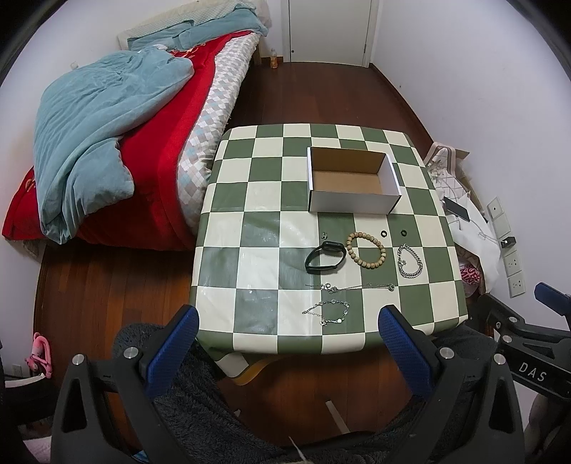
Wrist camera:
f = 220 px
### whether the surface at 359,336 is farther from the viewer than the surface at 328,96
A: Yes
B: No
B

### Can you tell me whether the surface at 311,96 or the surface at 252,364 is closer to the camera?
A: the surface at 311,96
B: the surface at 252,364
B

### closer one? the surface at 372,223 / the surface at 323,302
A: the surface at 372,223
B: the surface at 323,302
B

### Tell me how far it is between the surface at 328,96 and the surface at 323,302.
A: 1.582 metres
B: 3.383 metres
A

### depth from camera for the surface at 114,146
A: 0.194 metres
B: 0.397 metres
B

